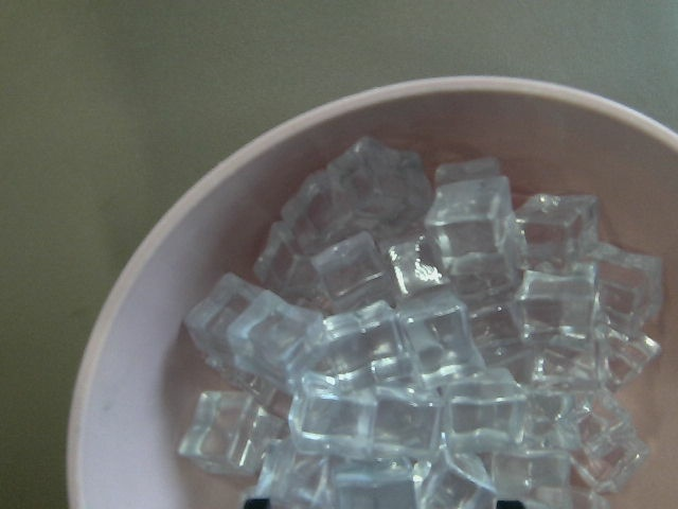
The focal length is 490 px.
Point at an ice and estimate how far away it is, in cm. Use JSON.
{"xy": [229, 435], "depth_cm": 17.3}
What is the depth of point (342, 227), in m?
0.16
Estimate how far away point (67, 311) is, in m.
0.21
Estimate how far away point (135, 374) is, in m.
0.14
